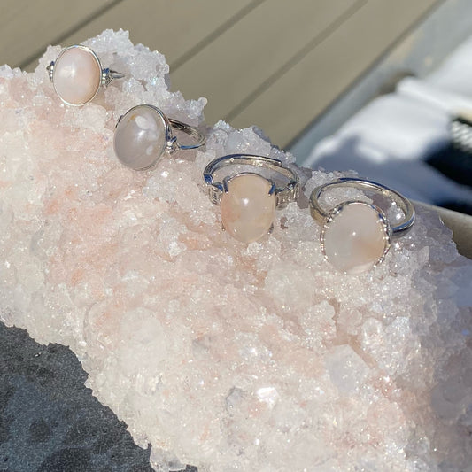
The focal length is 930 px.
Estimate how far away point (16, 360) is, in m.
0.21
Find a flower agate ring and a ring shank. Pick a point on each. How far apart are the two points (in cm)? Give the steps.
Flower agate ring: at (359, 226), depth ≈ 17.6 cm
Ring shank: at (371, 188), depth ≈ 19.2 cm
Difference across the image ≈ 0.9 cm
Depth difference = 19.2 - 17.6 = 1.6 cm
Straight-line distance = √(difference across the image² + depth difference²) = √(0.9² + 1.6²) = 1.8 cm
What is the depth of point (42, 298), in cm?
20.2
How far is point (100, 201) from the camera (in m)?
0.19
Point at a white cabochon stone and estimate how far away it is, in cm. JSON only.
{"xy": [355, 238], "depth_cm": 17.4}
